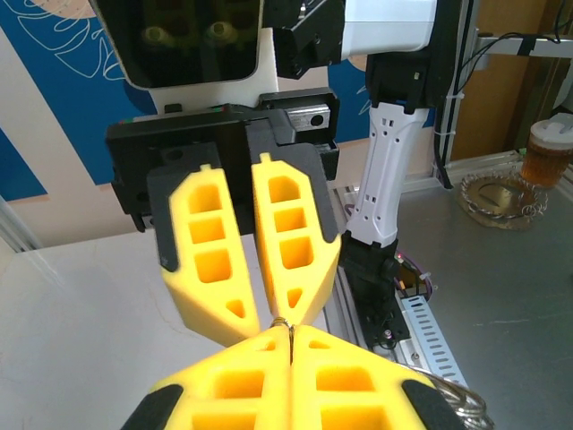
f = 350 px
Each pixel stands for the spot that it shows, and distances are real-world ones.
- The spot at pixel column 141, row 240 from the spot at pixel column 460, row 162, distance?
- about 0.792 m
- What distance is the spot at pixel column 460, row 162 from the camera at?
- about 0.866 m
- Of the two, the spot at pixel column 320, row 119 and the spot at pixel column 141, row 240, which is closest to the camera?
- the spot at pixel column 320, row 119
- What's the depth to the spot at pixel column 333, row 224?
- about 0.120 m
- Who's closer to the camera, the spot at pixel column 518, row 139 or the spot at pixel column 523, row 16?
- the spot at pixel column 523, row 16
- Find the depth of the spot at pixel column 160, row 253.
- about 0.111 m
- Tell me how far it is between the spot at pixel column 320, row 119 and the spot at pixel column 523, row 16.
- about 0.921 m
